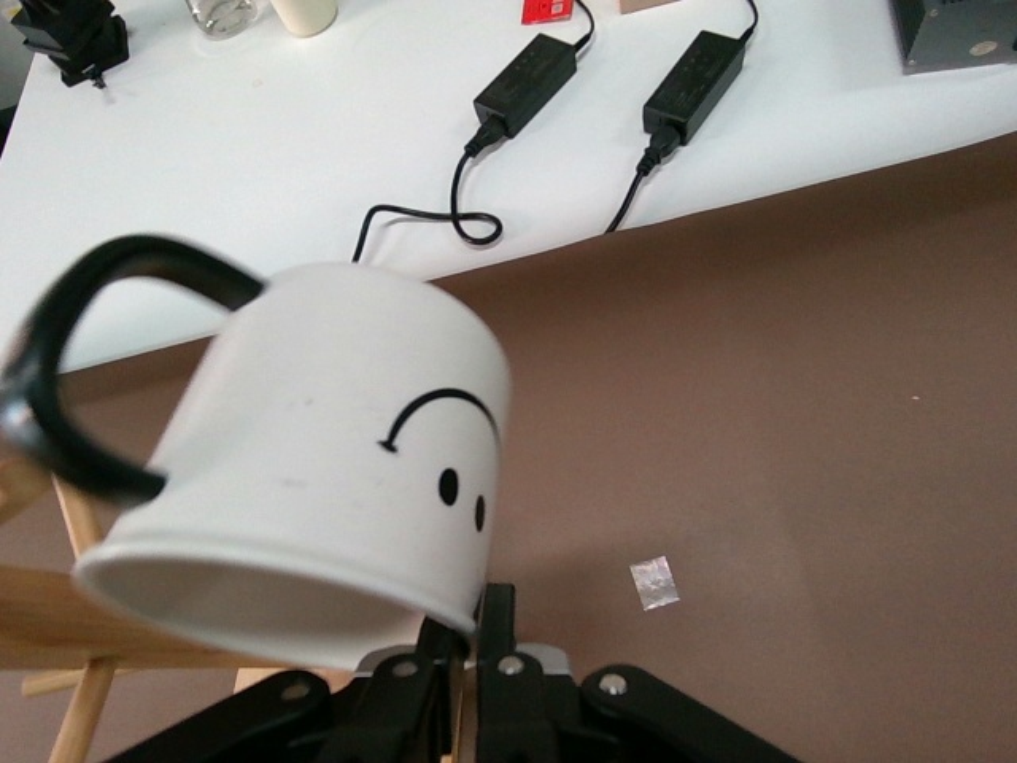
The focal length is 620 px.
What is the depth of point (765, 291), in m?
0.472
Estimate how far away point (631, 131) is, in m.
0.575
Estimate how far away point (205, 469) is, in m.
0.124
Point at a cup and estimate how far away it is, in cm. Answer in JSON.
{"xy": [318, 461], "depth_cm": 12.7}
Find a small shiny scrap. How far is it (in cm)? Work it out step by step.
Location: (655, 585)
Edges: (646, 560), (662, 606)
Size in pixels = √((662 − 646)² + (606 − 560)²) = 49 px
True size ≈ 3.1 cm
Depth = focal length × true size / size in pixels = 620 × 3.1 / 49 = 39.2 cm
